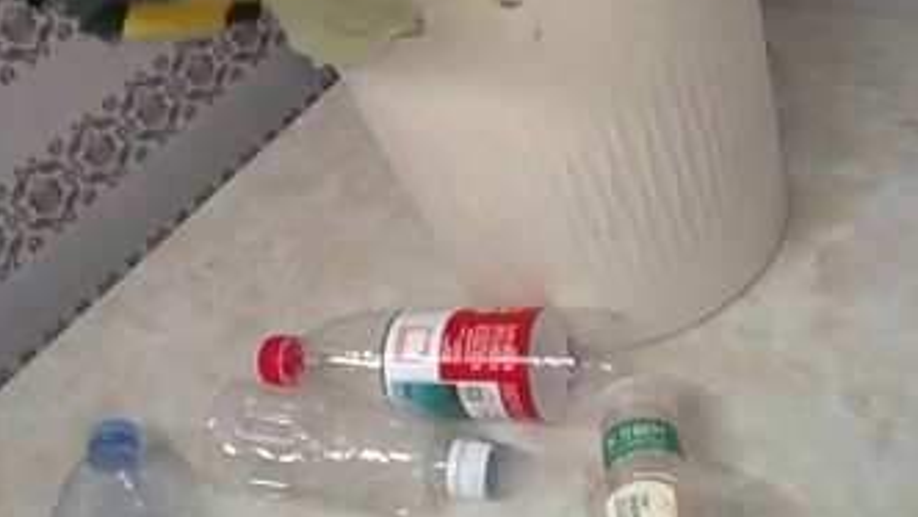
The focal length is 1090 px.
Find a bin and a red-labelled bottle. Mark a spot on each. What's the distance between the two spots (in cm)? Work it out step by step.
Bin: at (537, 23), depth: about 50.0 cm
Red-labelled bottle: at (518, 363), depth: about 58.3 cm
Offset across the image: about 17.6 cm
Depth offset = 58.3 - 50.0 = 8.3 cm
Straight-line distance = sqrt(offset across the image^2 + depth offset^2) = sqrt(17.6^2 + 8.3^2) = 19.5 cm
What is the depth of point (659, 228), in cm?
58.5
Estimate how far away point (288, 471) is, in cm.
63.3
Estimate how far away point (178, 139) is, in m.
0.990
